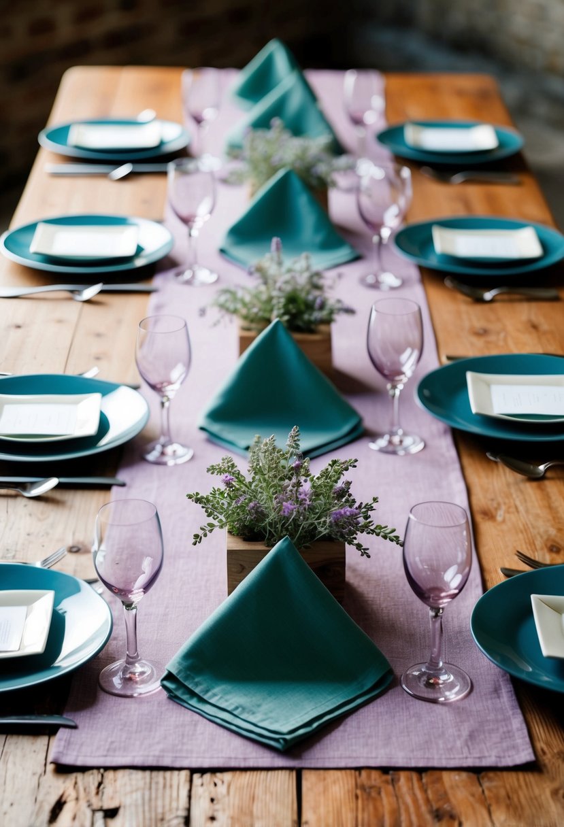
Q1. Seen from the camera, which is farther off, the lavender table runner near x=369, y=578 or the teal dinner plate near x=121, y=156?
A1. the teal dinner plate

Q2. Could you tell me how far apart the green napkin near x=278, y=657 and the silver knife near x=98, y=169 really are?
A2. about 1.47 meters

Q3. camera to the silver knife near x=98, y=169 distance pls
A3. about 2.81 meters

